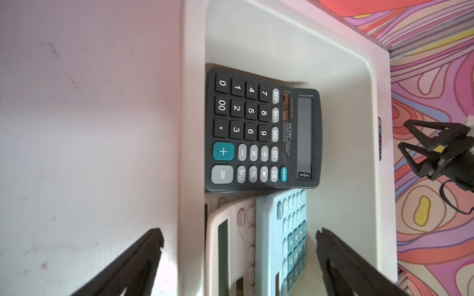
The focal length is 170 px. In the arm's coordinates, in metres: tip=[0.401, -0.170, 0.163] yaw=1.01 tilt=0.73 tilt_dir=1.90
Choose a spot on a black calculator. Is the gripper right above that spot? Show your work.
Black calculator: at (264, 130)
Going straight down, the gripper lands at: (184, 193)
Offset right in the picture ≈ 0.067 m
Offset up in the picture ≈ 0.073 m
Picture right, in the arm's axes = (cos(yaw), sin(yaw)) = (cos(1.01), sin(1.01)) = (0.532, 0.847)
Picture up, in the arm's axes = (-sin(yaw), cos(yaw)) = (-0.847, 0.532)
Move = offset right * picture right + offset up * picture up = 0.067 * (0.532, 0.847) + 0.073 * (-0.847, 0.532) = (-0.026, 0.096) m
New position = tip + move = (0.401, -0.170) + (-0.026, 0.096) = (0.375, -0.074) m
Length of the move = sqrt((-0.026)^2 + 0.096^2) = 0.099 m
Lined up (within 0.02 m)? 0.099 >= 0.02, so no
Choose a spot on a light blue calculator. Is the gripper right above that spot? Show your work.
Light blue calculator: at (282, 208)
Going straight down, the gripper lands at: (184, 193)
Offset right in the picture ≈ 0.087 m
Offset up in the picture ≈ -0.008 m
Picture right, in the arm's axes = (cos(yaw), sin(yaw)) = (cos(1.01), sin(1.01)) = (0.532, 0.847)
Picture up, in the arm's axes = (-sin(yaw), cos(yaw)) = (-0.847, 0.532)
Move = offset right * picture right + offset up * picture up = 0.087 * (0.532, 0.847) + (-0.008) * (-0.847, 0.532) = (0.053, 0.069) m
New position = tip + move = (0.401, -0.170) + (0.053, 0.069) = (0.454, -0.101) m
Length of the move = sqrt(0.053^2 + 0.069^2) = 0.087 m
Lined up (within 0.02 m)? 0.087 >= 0.02, so no
